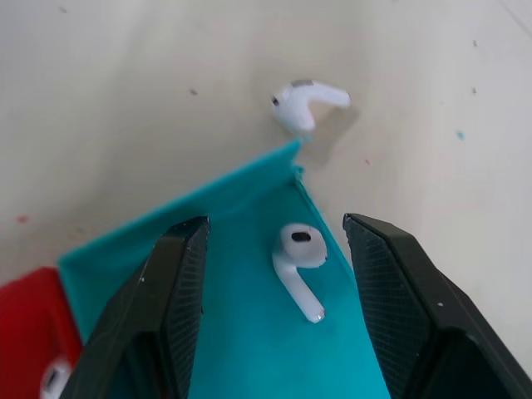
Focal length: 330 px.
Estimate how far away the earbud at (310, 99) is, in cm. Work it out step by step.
Real size ~ 2.7 cm
Edge pixels: (279, 120), (332, 86)
Apparent size = sqrt((332 - 279)**2 + (120 - 86)**2) = 63 px
Depth = focal length * real size / apparent size = 330 * 2.7 / 63 = 14.1 cm
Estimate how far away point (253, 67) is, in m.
0.140
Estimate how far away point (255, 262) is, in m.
0.113
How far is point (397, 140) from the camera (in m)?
0.135
